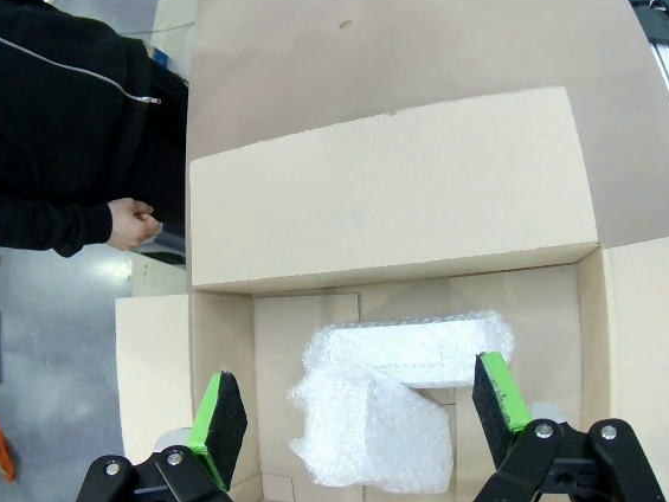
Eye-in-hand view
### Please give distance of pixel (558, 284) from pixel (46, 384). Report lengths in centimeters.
249.3 cm.

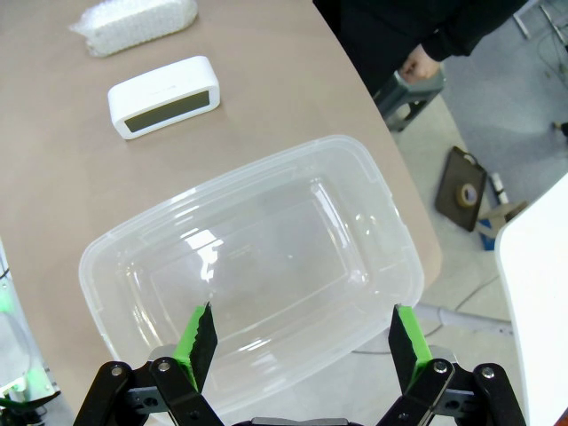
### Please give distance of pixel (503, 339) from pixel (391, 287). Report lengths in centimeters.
173.5 cm.

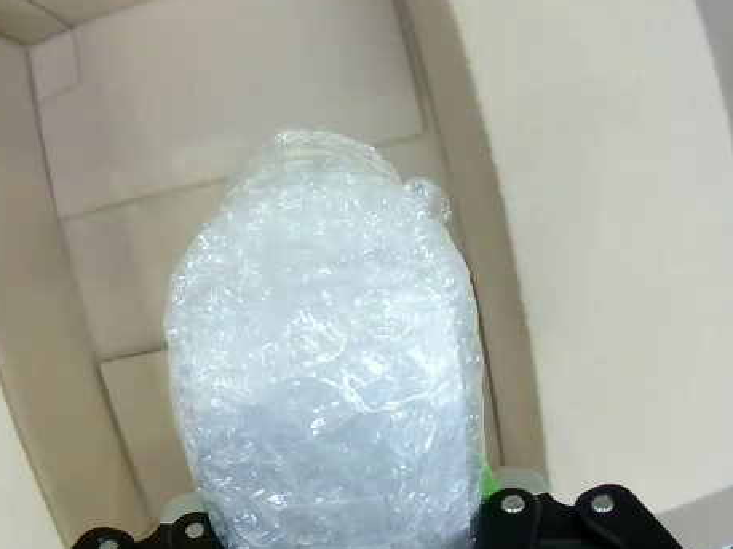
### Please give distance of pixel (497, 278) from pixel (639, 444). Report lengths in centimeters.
10.9 cm.

